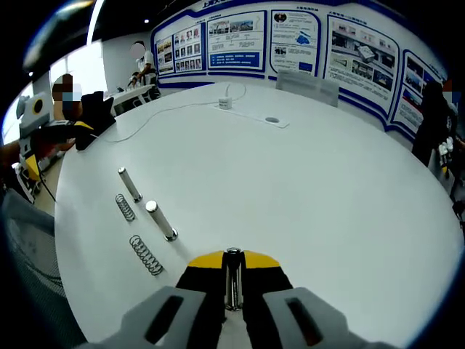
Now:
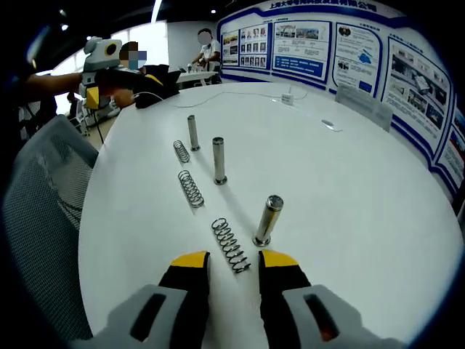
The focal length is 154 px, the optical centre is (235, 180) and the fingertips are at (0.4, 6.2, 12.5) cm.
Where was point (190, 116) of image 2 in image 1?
[121, 170]
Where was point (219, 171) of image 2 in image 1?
[166, 229]
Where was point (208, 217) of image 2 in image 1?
[172, 280]
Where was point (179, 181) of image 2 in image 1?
[132, 247]
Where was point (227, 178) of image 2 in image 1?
[176, 232]
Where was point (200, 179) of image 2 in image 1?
[152, 240]
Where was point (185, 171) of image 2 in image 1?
[135, 236]
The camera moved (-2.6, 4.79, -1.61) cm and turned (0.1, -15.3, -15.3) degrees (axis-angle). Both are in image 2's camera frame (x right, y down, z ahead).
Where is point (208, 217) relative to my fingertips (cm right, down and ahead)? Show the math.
Same point in image 1: (172, 280)
Lens distortion: too large to triangulate
Depth ≈ 15.3 cm
Right of the camera = (x - centre x) × depth / focal length = (208 - 235) × 15.3 / 154 = -2.7 cm
Down from the camera = (y - centre y) × depth / focal length = (217 - 180) × 15.3 / 154 = 3.7 cm
From the fingertips = (right, down, depth) - fingertips = (-2.7, 3.7, 15.3) - (0.4, 6.2, 12.5) = (-3.1, -2.5, 2.8) cm
Would the fingertips close on that exact spot? no
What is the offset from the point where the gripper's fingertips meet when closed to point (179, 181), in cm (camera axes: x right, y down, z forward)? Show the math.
Same point in image 1: (132, 247)
Lens distortion: too large to triangulate
Depth ≈ 18.9 cm
Right of the camera ≈ -7.1 cm
Down from the camera ≈ 0.1 cm
From the fingertips = (right, down, depth) - fingertips = (-7.1, 0.1, 18.9) - (0.4, 6.2, 12.5) = (-7.5, -6.1, 6.4) cm
Would the fingertips close on that exact spot? no
